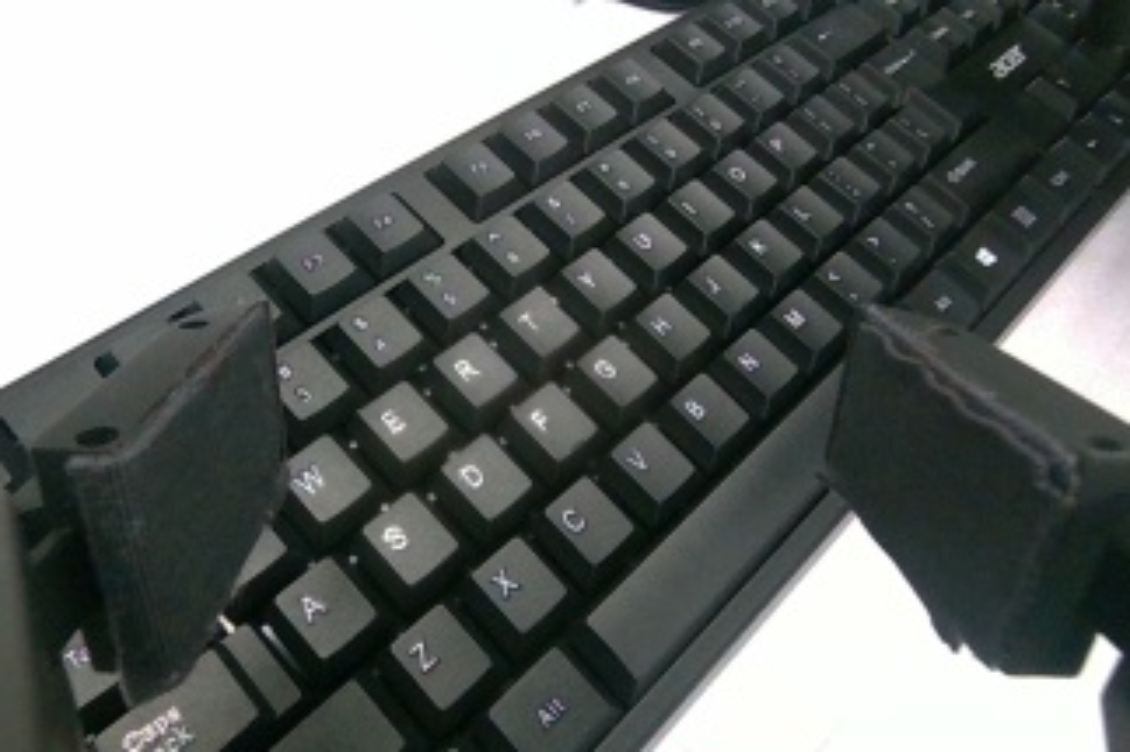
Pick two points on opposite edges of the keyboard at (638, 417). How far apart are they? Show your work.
Physical size ≈ 12.9 cm
Endpoints: (478, 131), (751, 619)
Size in pixels = √((751 - 478)² + (619 - 131)²) = 559 px
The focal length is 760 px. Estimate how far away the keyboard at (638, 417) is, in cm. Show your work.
Distance from the camera = focal length × physical size / size in pixels = 760 × 12.9 / 559 = 17.5 cm
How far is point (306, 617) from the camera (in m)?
0.128
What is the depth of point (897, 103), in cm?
22.2
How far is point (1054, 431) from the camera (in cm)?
7.2
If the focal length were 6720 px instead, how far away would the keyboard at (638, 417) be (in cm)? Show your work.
Distance from the camera = focal length × physical size / size in pixels = 6720 × 12.9 / 559 = 155.1 cm
